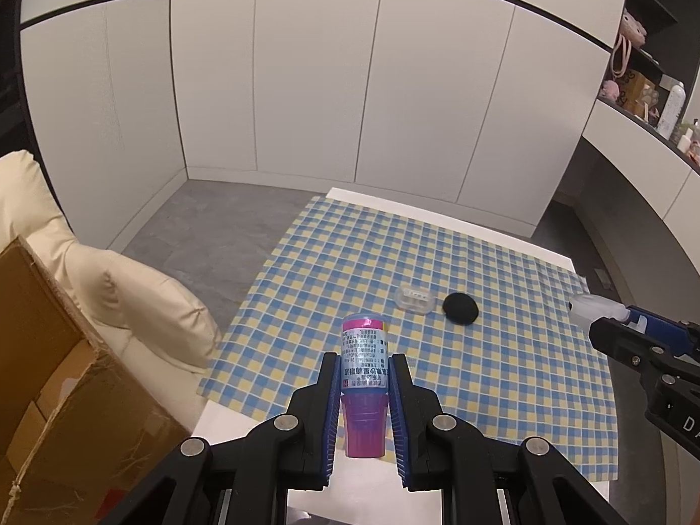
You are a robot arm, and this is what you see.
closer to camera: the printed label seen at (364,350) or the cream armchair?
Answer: the printed label
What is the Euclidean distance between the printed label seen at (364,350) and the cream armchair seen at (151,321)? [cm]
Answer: roughly 34.1cm
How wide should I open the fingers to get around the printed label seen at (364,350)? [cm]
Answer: roughly 1.7cm
